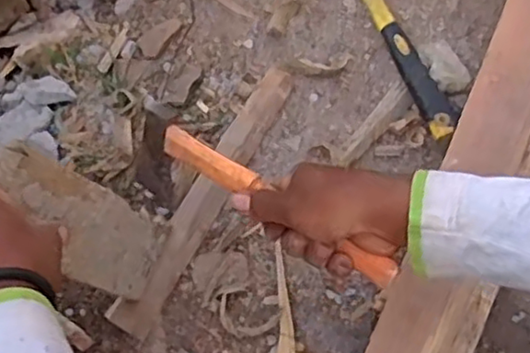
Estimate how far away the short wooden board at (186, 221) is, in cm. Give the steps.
Edges: (291, 74), (122, 330)
True size across the line of sight ≈ 31.0 cm
Size in the image = √((291 - 122)² + (330 - 74)²) = 307 px
Focal length ≈ 650 px
Depth = focal length × true size / size in the image = 650 × 31.0 / 307 = 65.6 cm
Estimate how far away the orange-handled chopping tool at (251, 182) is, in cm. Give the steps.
Edges: (164, 133), (393, 277)
True size across the line of sight ≈ 22.9 cm
Size in the image = √((393 - 164)² + (277 - 133)²) = 271 px
Depth = focal length × true size / size in the image = 650 × 22.9 / 271 = 54.9 cm
